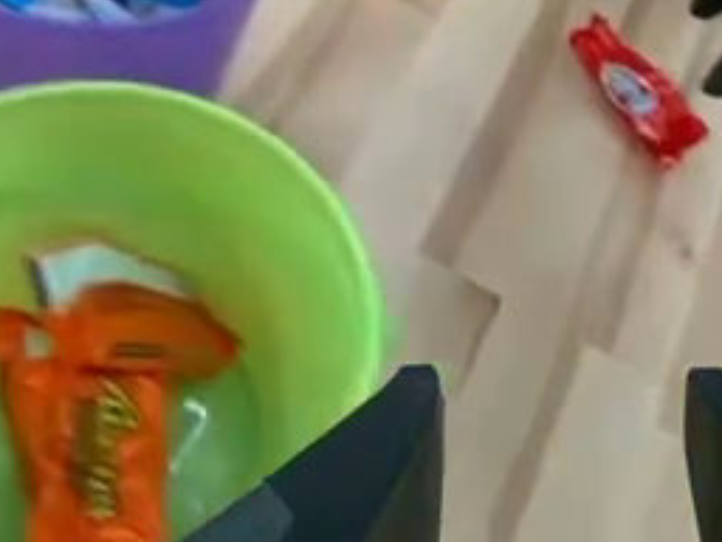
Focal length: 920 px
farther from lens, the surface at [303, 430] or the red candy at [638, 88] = the red candy at [638, 88]
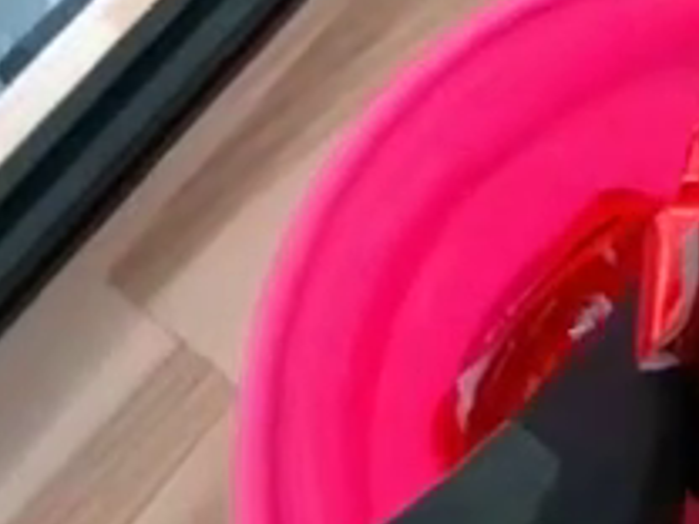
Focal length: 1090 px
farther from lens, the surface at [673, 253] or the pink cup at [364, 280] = the pink cup at [364, 280]
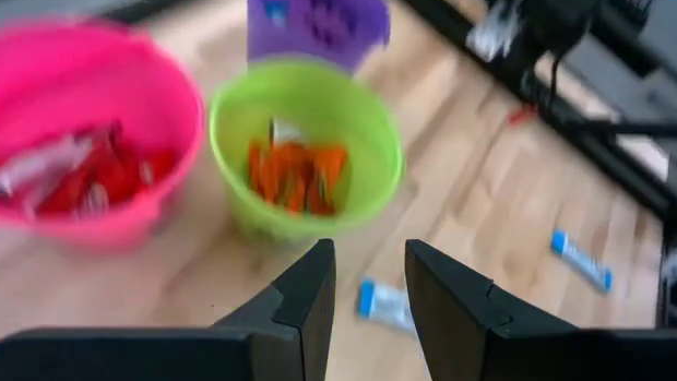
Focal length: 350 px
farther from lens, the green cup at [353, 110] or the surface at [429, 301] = the green cup at [353, 110]
